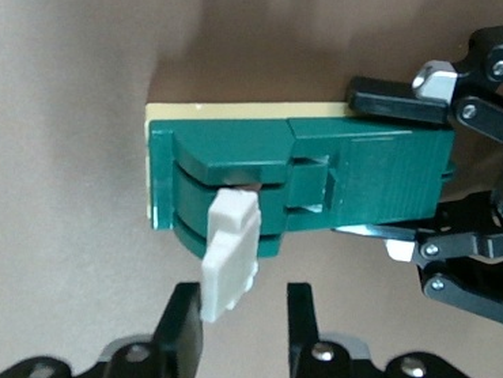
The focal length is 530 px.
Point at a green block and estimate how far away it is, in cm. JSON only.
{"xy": [322, 173], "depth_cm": 19.4}
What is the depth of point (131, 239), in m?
0.232
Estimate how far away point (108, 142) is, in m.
0.210
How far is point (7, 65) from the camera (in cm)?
18.9
